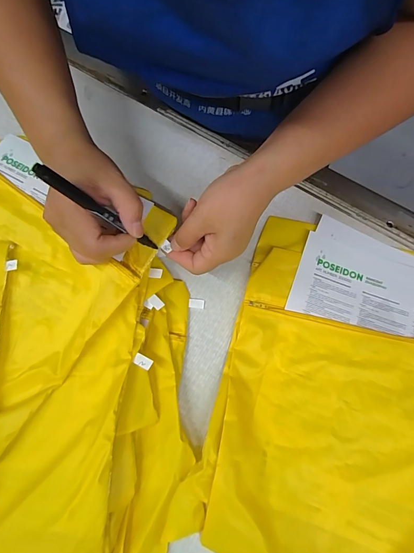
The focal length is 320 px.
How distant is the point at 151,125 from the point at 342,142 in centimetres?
26.7

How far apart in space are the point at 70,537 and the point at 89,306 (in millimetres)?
191

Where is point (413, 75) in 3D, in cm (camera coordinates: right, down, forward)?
(16.4, -16.0, 24.5)

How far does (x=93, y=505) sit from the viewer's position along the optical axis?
0.279 metres

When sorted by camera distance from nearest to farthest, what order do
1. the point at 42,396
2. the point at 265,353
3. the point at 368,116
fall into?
the point at 368,116, the point at 42,396, the point at 265,353

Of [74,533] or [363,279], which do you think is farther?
[363,279]

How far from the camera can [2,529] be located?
0.280m

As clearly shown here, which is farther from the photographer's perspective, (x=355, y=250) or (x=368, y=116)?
(x=355, y=250)

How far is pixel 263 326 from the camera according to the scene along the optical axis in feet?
1.154

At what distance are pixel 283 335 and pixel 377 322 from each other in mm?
107

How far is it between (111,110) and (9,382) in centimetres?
36.3

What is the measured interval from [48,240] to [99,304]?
3.57 inches

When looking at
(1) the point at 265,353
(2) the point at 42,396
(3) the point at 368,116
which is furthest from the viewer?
(1) the point at 265,353

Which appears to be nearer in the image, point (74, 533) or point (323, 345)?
point (74, 533)

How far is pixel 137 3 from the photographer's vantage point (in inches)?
7.58

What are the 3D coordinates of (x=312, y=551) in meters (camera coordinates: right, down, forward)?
(0.098, 0.254, 0.305)

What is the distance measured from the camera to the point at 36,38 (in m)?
0.280

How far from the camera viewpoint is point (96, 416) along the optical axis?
29.9cm

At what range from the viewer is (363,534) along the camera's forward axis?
31.1 cm

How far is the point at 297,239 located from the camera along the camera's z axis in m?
0.381

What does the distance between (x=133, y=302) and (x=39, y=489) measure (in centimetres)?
17.8

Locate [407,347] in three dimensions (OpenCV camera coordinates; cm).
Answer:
(21.9, 7.6, 34.8)

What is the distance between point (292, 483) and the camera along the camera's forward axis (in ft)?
1.048
